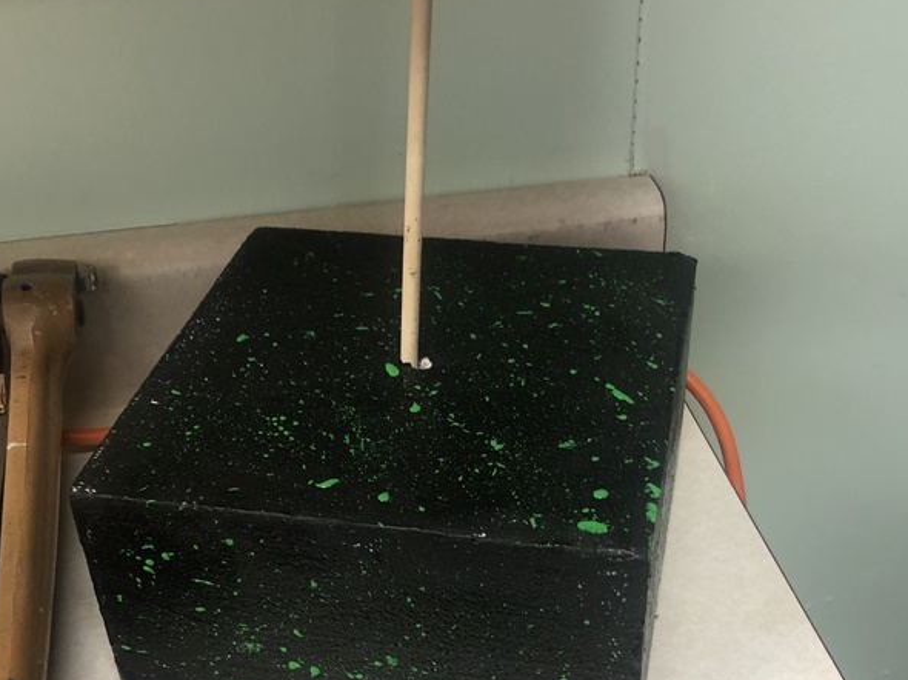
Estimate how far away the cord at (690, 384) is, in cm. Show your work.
Edges: (65, 432), (745, 485)
Real size ~ 36.1 cm
Size in the image = sqrt((745 - 65)**2 + (485 - 432)**2) = 682 px
Focal length ~ 1270 px
Depth = focal length * real size / size in the image = 1270 * 36.1 / 682 = 67.2 cm
